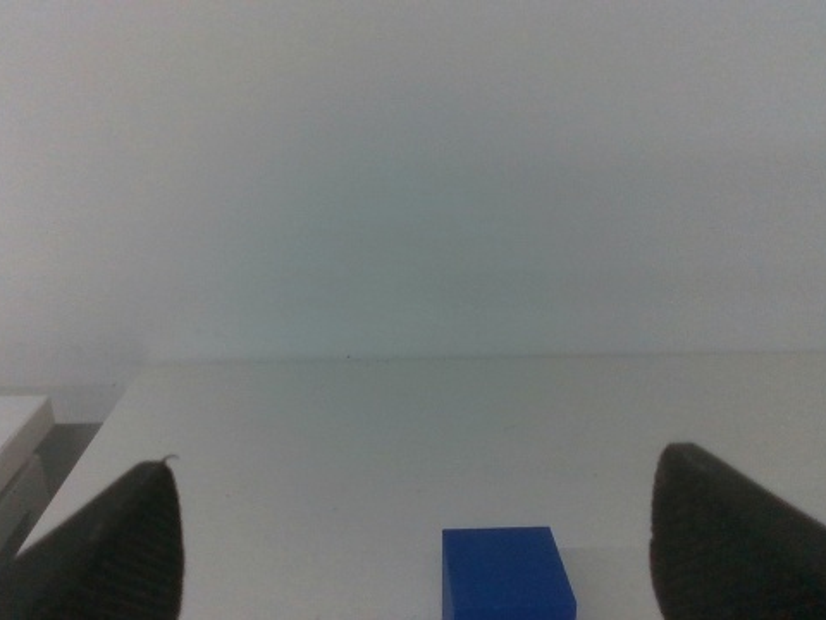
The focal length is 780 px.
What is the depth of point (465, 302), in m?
0.636
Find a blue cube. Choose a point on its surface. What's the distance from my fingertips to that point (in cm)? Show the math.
Where the fingertips would meet: pixel (416, 513), depth ~ 11.9 cm
Blue cube: pixel (506, 584), depth ~ 33.0 cm
Forward = object depth - fingertip depth = 33.0 - 11.9 = 21.1 cm
Right of the fingertips ~ 4.5 cm
Down from the fingertips ~ 8.5 cm
Straight-line distance = sqrt(forward**2 + right**2 + down**2) = sqrt(21.1**2 + 4.5**2 + 8.5**2) = 23.2 cm
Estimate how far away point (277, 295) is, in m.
0.635
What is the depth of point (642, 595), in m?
0.395
